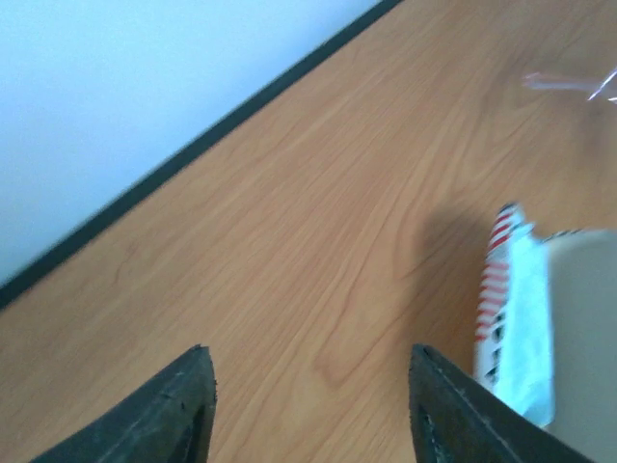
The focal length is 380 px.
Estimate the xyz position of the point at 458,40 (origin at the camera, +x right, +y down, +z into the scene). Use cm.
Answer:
(18.1, -22.7, 44.2)

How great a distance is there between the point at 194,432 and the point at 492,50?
1.628 ft

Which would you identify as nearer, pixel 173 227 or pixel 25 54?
pixel 25 54

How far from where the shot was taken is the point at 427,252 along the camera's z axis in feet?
0.97

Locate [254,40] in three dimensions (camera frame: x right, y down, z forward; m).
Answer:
(-0.048, -0.185, 0.359)

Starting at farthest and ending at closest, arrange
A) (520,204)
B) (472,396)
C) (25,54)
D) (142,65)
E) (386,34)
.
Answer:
(386,34) > (520,204) > (142,65) > (25,54) > (472,396)

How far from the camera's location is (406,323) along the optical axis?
26.5 cm

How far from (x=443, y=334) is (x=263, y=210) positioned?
16.5 cm

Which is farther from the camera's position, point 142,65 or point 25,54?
point 142,65

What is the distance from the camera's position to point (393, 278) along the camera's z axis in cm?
28.3

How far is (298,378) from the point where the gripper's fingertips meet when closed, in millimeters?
161

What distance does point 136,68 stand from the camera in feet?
0.91

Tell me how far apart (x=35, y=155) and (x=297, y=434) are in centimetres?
25.2

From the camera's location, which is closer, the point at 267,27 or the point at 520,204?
the point at 520,204

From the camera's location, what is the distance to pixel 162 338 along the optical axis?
254 mm

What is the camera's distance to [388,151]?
13.67 inches

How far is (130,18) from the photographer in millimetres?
253

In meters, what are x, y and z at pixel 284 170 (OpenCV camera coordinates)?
(-0.018, -0.055, 0.332)

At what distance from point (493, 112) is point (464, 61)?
83 mm

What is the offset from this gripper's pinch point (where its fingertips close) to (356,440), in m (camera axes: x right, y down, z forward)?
(0.029, 0.091, 0.132)

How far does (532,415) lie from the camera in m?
0.23

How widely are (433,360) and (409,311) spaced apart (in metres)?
0.20

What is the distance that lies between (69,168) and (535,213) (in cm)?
37.5

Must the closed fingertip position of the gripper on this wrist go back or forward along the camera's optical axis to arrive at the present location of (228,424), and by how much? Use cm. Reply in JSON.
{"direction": "forward", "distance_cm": 13.4}

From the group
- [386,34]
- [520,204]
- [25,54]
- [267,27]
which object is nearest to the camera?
[25,54]

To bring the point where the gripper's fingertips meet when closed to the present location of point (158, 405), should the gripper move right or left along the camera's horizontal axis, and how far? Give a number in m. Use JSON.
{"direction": "left", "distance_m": 0.028}

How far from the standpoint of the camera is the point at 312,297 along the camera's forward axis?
27.3 cm
